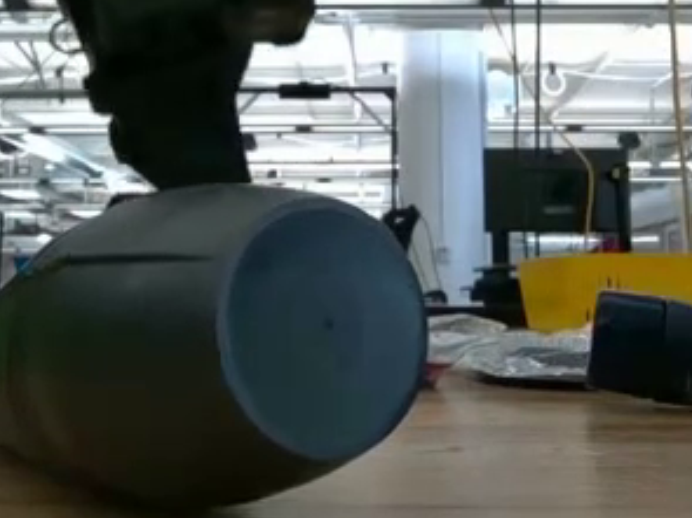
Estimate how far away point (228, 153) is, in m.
0.324
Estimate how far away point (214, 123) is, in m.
0.324
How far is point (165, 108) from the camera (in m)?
0.316
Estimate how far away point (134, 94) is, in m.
0.300
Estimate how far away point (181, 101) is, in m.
0.323
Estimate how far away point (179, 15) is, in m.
0.272
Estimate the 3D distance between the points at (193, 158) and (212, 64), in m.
0.040
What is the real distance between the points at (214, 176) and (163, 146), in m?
0.025
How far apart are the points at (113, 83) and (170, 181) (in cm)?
5.3
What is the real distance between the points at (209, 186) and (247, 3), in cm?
7.8
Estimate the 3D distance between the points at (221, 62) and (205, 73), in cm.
0.9
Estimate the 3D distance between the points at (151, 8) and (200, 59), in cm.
4.3
